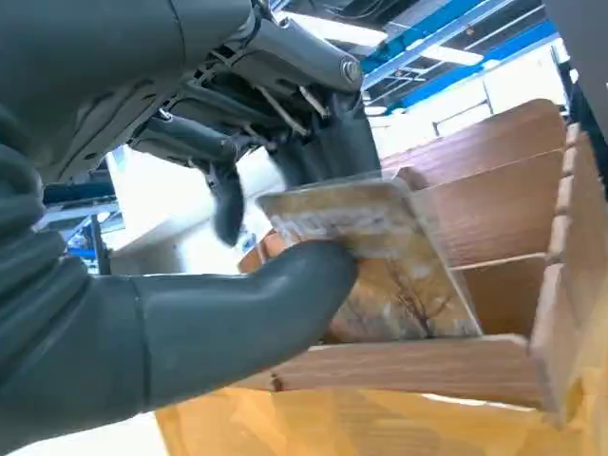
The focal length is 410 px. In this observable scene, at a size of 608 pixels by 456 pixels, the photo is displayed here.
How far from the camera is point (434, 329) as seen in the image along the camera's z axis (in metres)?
0.116

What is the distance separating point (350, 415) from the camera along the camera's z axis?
0.460 ft

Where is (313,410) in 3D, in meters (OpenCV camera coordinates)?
(0.004, 0.069, 0.152)

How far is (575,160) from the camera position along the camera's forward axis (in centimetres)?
15.6

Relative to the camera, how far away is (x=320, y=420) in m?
0.150

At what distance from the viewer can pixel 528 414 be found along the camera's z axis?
3.86 inches

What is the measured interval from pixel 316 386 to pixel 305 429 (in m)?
0.022

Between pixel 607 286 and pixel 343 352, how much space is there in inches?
4.43

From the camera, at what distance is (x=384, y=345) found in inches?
4.96

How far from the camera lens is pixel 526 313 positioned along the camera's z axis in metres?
0.124

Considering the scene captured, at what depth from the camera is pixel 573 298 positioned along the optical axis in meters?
0.113

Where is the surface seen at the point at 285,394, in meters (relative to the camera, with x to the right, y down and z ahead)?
(-0.007, 0.066, 0.161)

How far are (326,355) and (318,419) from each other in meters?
0.028

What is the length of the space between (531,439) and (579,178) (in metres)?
0.105

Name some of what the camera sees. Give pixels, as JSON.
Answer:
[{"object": "card", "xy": [379, 256]}]
